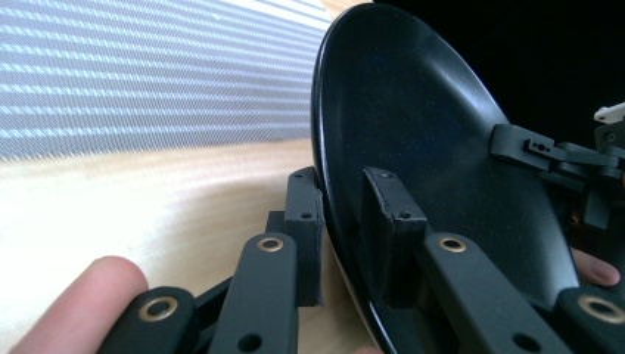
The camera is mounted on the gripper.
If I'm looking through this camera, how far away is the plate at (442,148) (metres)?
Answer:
The plate at (442,148) sits 0.201 metres from the camera.
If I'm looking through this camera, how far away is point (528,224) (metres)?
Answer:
The camera sees point (528,224) at a depth of 0.202 metres.
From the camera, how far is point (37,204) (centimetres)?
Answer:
Measured from the camera, point (37,204) is 13.5 centimetres away.
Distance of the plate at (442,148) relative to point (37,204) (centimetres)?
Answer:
The real-world distance between point (37,204) and the plate at (442,148) is approximately 21.2 centimetres.
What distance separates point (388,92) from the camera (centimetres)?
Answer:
The distance from the camera to point (388,92) is 19.5 centimetres.
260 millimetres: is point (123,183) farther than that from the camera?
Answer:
no
